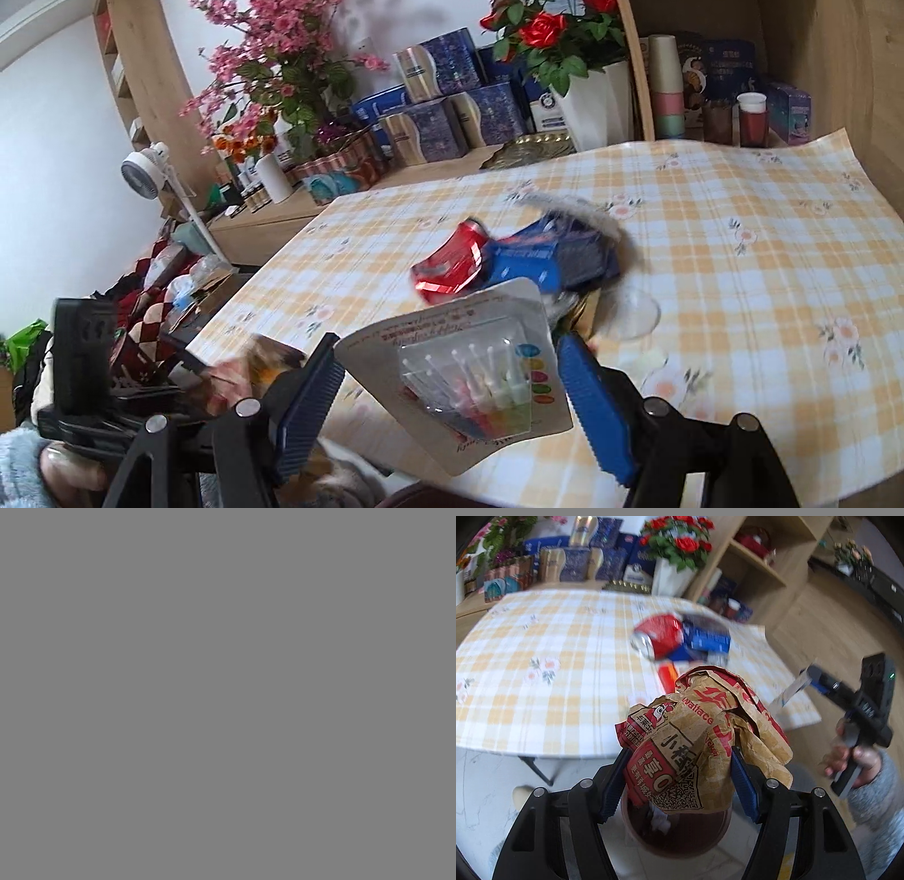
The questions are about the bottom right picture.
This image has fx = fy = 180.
Has the point at column 705, row 737 got more than 6 inches of space between it and the camera? Answer yes or no.

no

Has the point at column 756, row 684 got more than 30 inches of space between it and the camera? Answer yes or no.

no

Has the point at column 609, row 647 got more than 20 inches of space between it and the camera? Answer yes or no.

no

Has the point at column 723, row 750 got more than 2 inches of space between it and the camera? Answer yes or no.

yes

